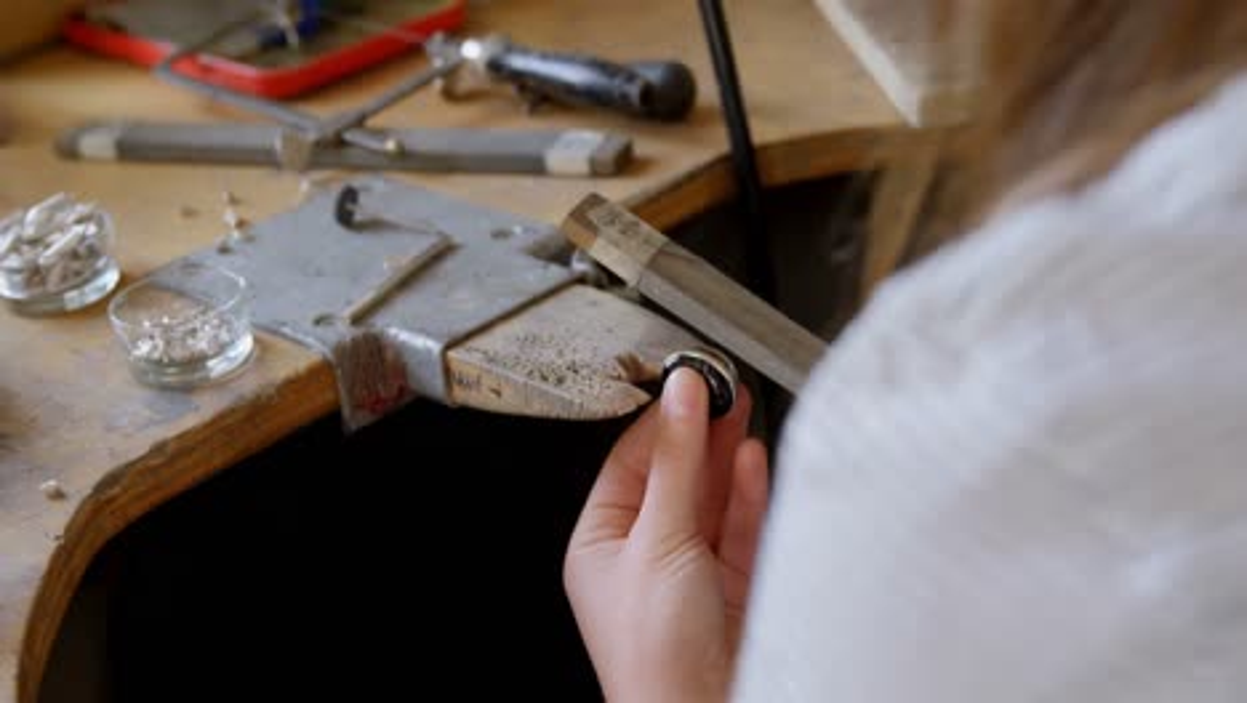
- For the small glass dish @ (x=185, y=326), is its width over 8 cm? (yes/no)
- no
